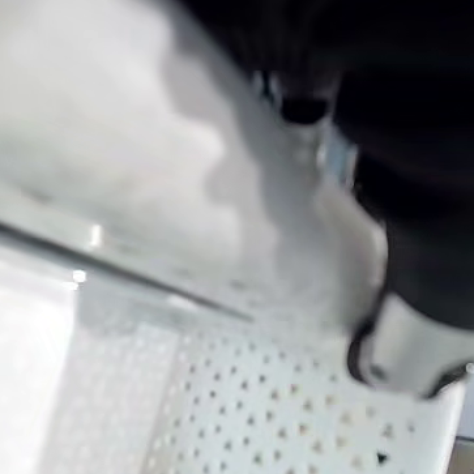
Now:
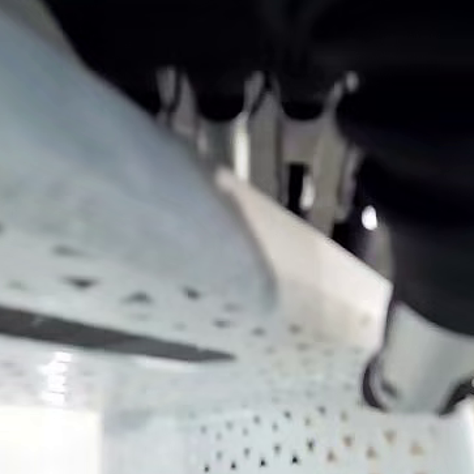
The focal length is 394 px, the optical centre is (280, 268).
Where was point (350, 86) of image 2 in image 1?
on the gripper
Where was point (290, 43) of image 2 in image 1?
on the gripper
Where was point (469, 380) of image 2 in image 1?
on the gripper
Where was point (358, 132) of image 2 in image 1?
on the gripper
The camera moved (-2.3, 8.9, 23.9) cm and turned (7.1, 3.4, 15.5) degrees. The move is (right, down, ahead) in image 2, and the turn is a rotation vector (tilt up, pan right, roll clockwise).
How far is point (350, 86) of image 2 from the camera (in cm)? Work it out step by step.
Match in image 1: it moves with the camera, so can't triangulate
Estimated depth ≈ 5.8 cm
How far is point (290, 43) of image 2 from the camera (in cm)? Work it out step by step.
Match in image 1: it moves with the camera, so can't triangulate
Estimated depth ≈ 6.2 cm
